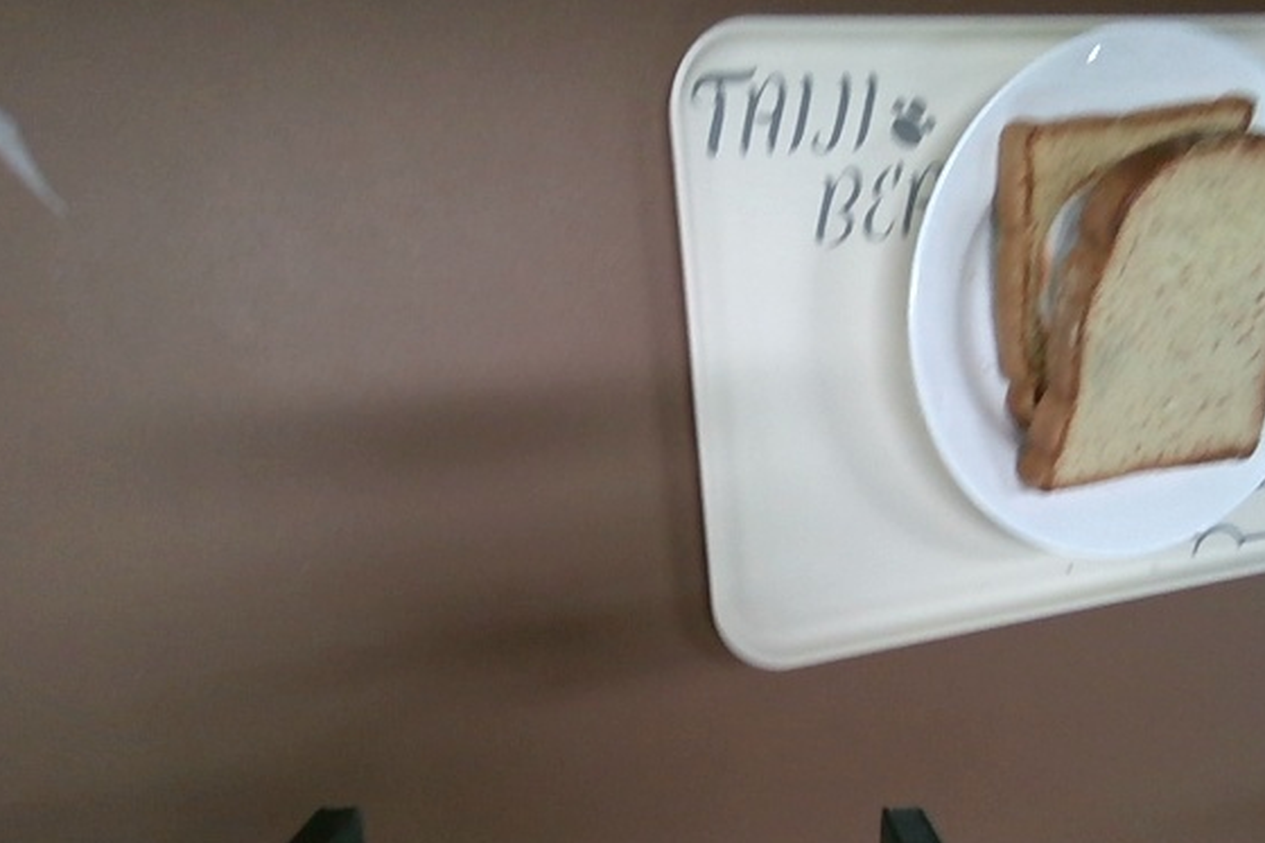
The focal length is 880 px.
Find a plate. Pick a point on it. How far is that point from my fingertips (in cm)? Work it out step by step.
Where the fingertips would meet: at (625, 826), depth ≈ 16.4 cm
Plate: at (1121, 66), depth ≈ 36.8 cm
Forward = object depth - fingertip depth = 36.8 - 16.4 = 20.4 cm
Right of the fingertips ≈ 19.7 cm
Down from the fingertips ≈ -24.4 cm
Total distance = √(forward² + right² + down²) = √(20.4² + 19.7² + (-24.4)²) = 37.4 cm
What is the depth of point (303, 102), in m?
0.306
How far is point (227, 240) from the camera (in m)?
0.308
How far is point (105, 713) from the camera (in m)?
0.325
